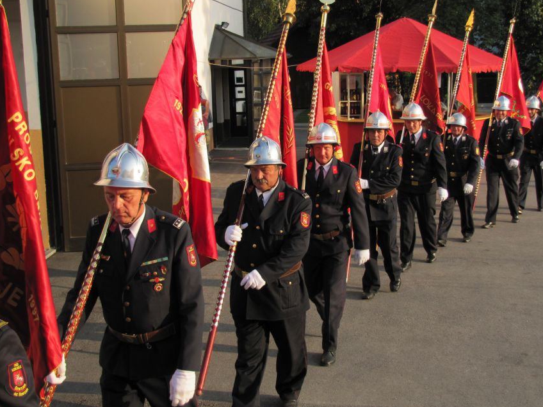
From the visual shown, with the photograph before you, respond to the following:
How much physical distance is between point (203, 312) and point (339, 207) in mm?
2592

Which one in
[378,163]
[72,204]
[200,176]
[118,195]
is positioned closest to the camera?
[118,195]

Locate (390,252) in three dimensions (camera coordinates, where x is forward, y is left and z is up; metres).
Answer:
(7.34, -1.31, -0.54)

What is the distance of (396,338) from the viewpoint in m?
6.05

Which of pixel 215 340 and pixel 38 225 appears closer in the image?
pixel 38 225

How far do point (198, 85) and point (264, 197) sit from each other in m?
1.08

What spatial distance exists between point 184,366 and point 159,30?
614 cm

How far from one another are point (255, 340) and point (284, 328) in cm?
22

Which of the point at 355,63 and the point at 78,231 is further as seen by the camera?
the point at 355,63

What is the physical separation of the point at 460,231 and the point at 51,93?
21.0 feet

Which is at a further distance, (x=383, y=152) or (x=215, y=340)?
(x=383, y=152)

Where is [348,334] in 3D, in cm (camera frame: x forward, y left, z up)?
(618, -71, -121)

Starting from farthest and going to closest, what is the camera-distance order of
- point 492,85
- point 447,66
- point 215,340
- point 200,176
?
point 492,85 > point 447,66 > point 215,340 > point 200,176

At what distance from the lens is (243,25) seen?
2424cm

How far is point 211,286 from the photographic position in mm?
7727

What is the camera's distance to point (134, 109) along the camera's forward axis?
861 centimetres

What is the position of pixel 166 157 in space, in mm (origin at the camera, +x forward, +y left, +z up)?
(4678, 737, 323)

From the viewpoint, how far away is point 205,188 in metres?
4.85

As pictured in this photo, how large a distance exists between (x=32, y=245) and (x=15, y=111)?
716 mm

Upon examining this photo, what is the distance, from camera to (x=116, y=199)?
325 cm

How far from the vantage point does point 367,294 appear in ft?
23.8

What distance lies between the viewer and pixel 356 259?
580 centimetres

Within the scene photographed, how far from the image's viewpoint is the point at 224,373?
5.37 meters
